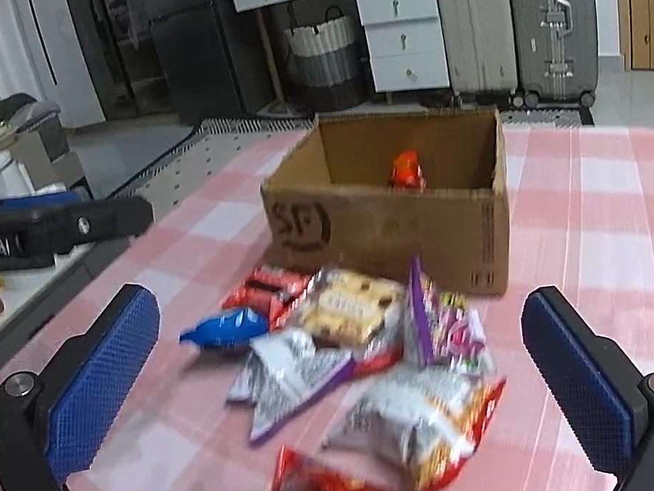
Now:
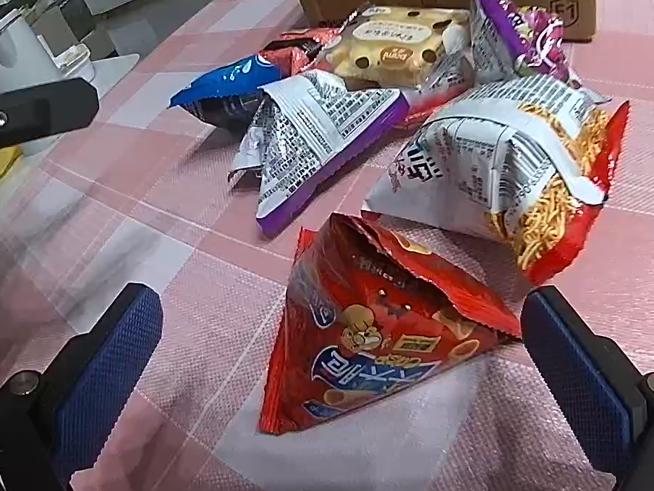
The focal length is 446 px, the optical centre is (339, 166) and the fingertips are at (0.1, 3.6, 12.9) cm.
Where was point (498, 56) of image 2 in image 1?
[418, 348]
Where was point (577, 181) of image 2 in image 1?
[457, 441]
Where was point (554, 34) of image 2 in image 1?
[461, 328]
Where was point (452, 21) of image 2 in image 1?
[392, 300]
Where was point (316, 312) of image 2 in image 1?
out of view
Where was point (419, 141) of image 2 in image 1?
[361, 411]
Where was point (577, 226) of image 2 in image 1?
[455, 465]
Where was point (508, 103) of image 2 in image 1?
[418, 395]
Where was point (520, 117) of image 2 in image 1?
[424, 406]
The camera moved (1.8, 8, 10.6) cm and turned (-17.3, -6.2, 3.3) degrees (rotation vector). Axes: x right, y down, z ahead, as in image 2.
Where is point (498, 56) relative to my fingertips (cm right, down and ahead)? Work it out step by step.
Same point in image 1: (418, 348)
Lens distortion: too large to triangulate
Depth by eye ≈ 17.4 cm
Right of the camera ≈ 6.6 cm
Down from the camera ≈ -4.6 cm
Offset = (right, down, depth) − fingertips = (6.6, -4.6, 17.4) − (0.1, 3.6, 12.9) = (6.5, -8.2, 4.5) cm
Would closing now pinch that exact spot? no
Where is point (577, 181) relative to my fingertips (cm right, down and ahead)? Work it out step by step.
Same point in image 1: (457, 441)
Lens distortion: too large to triangulate
Depth by eye ≈ 13.5 cm
Right of the camera ≈ 8.0 cm
Down from the camera ≈ 0.5 cm
Offset = (right, down, depth) − fingertips = (8.0, 0.5, 13.5) − (0.1, 3.6, 12.9) = (7.9, -3.1, 0.6) cm
Would closing now pinch that exact spot? no
